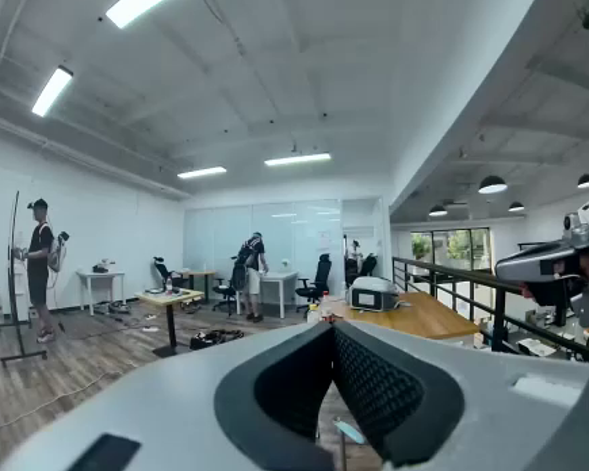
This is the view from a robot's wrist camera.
If I'm looking through this camera, how far away is pixel 249,288? In cm, please. 377 centimetres
How far back from the lens is pixel 150,267? In cm, please. 481 centimetres
Hey, which is nearer the camera, pixel 178,160 or pixel 220,85? pixel 220,85
